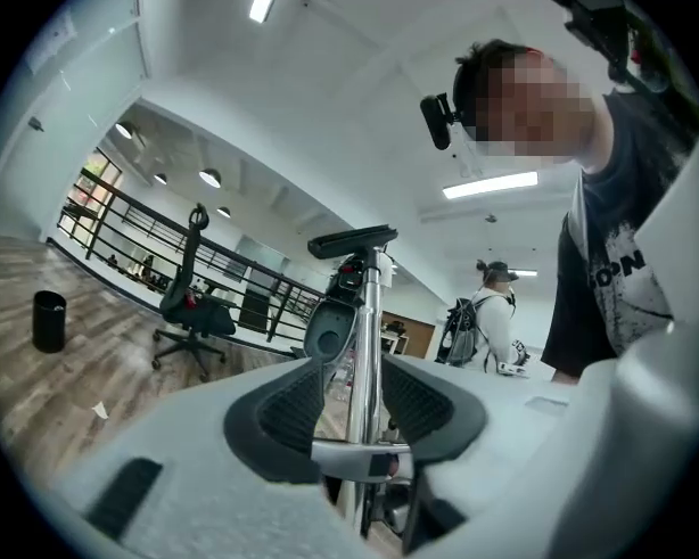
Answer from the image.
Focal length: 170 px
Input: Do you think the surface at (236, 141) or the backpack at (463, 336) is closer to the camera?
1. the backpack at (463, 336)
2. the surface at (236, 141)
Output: 1.
